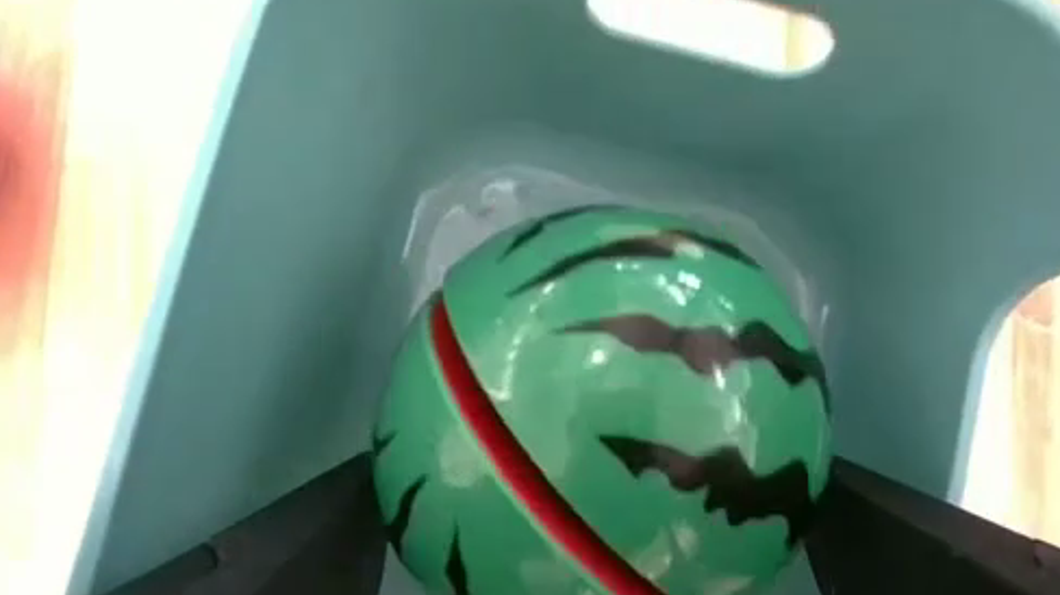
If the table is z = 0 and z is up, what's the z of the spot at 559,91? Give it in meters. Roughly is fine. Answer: 0.02 m.
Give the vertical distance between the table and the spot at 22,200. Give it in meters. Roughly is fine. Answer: 0.00 m.
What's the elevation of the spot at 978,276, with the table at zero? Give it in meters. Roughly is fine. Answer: 0.04 m.
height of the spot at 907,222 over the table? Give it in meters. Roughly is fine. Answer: 0.03 m.
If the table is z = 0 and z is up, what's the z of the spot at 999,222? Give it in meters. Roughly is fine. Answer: 0.04 m.
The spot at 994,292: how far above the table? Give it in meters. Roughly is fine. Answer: 0.04 m.
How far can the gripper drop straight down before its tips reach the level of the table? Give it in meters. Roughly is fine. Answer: 0.02 m.
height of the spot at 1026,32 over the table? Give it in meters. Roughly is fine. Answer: 0.06 m.
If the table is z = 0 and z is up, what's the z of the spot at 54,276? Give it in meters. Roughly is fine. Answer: 0.00 m.
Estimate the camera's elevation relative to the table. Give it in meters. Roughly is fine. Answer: 0.13 m.
